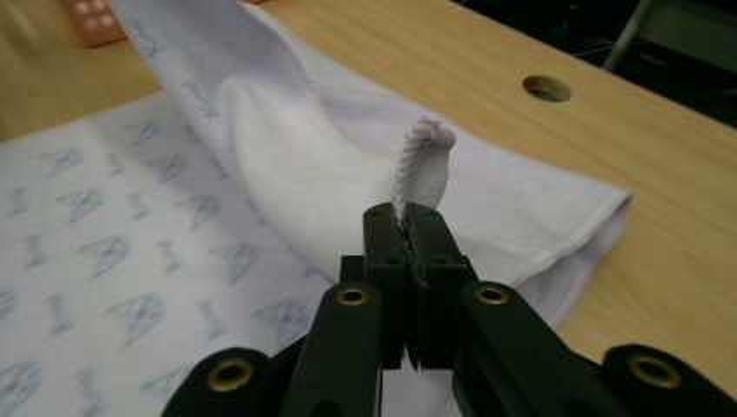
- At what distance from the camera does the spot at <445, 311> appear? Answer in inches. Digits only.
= 3.1
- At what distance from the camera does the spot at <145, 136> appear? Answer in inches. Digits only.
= 12.0
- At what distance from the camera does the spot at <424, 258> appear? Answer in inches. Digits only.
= 3.2
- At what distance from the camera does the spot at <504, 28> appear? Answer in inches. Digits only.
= 18.4
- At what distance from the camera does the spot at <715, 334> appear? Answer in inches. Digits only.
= 8.8
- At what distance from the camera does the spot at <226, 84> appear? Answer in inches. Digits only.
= 9.4
